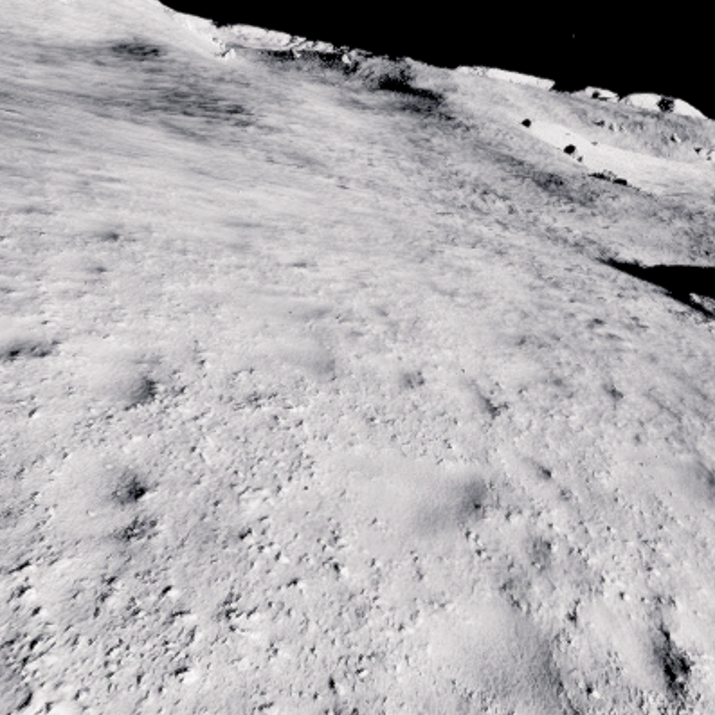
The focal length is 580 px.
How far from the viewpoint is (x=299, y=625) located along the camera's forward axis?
3652 mm

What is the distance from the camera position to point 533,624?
13.8 feet

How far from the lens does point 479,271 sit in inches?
610

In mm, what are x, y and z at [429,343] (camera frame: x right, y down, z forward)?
(1158, -240, 8898)

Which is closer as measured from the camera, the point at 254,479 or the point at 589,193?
the point at 254,479

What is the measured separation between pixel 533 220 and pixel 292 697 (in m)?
42.3

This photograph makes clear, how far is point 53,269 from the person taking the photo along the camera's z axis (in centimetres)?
706

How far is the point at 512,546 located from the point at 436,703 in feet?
5.85

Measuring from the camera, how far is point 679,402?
1014 cm

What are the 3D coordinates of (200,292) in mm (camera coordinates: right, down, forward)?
(-2036, -880, 7842)

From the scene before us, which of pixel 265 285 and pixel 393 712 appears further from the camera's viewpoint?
pixel 265 285

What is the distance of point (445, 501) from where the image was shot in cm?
525

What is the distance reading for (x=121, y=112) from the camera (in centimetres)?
2638

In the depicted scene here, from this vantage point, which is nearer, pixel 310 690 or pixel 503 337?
pixel 310 690

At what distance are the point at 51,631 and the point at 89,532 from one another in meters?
0.71

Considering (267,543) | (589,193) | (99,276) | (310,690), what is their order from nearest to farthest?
(310,690) → (267,543) → (99,276) → (589,193)

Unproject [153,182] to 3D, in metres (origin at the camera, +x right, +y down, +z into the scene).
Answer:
(-4.19, -3.68, 12.35)

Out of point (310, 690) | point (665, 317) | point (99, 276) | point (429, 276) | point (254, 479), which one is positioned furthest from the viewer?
point (665, 317)

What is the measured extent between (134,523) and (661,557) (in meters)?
4.75

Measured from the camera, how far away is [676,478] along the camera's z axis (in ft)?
23.5

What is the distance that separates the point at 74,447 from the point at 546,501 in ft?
14.0

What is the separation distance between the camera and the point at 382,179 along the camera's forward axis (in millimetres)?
34950

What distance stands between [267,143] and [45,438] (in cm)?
3161
